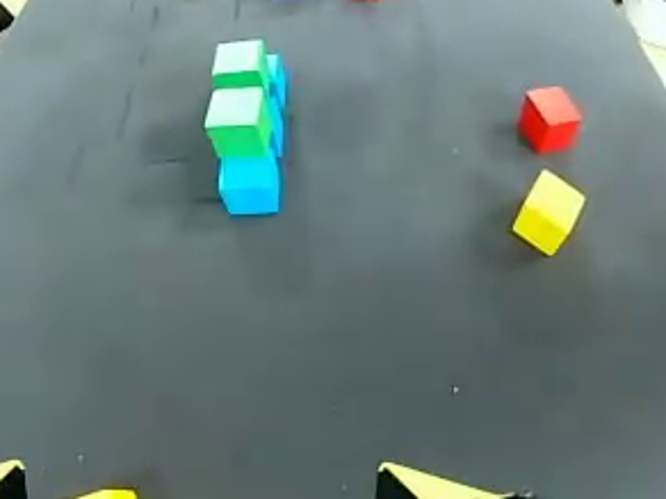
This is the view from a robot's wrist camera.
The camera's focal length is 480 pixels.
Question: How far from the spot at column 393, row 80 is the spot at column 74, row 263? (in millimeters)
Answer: 260

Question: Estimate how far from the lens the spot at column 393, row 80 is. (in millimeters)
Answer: 339

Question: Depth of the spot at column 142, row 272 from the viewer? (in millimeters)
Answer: 278

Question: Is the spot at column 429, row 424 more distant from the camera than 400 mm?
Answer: No.

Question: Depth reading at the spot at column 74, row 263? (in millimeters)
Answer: 284

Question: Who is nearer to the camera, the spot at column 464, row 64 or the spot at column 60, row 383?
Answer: spot at column 60, row 383

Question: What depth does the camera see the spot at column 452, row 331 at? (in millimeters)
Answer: 251

